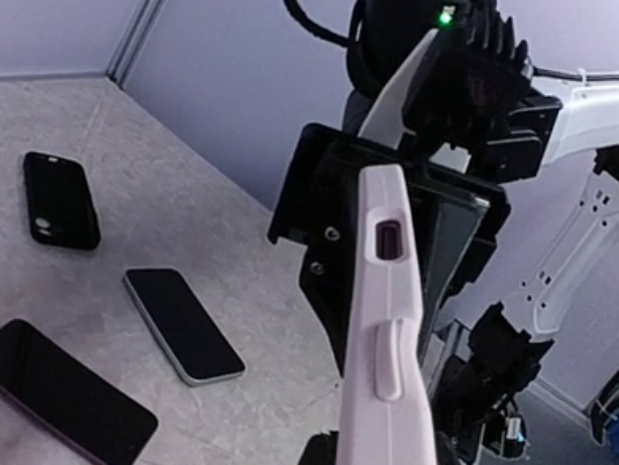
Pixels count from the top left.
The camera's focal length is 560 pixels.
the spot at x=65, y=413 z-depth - 38 cm
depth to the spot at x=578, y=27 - 69 cm
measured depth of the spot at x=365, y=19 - 29 cm
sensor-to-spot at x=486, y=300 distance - 85 cm
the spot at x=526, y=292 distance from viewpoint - 57 cm
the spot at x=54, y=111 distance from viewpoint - 72 cm
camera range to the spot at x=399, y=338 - 9 cm
